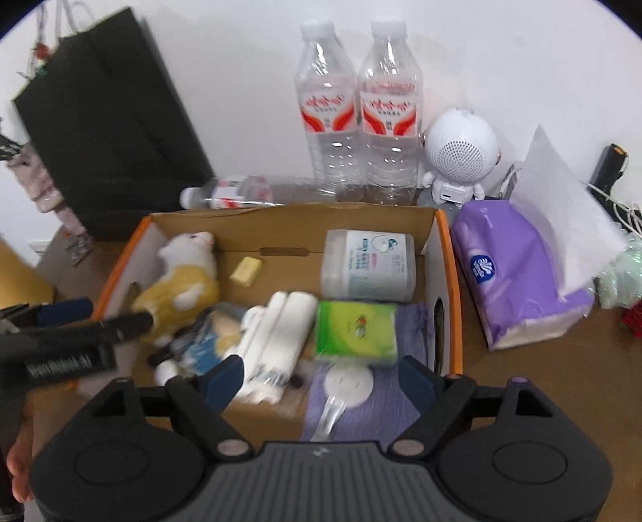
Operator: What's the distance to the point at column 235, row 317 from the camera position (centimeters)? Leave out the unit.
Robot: 26.6
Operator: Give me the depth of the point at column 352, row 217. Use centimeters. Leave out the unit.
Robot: 27.0
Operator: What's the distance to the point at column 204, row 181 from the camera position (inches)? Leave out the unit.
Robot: 16.0
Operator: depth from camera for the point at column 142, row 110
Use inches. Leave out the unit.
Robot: 10.2
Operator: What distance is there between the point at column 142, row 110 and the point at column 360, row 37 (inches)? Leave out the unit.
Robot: 10.1
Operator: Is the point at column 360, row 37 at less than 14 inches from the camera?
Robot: yes
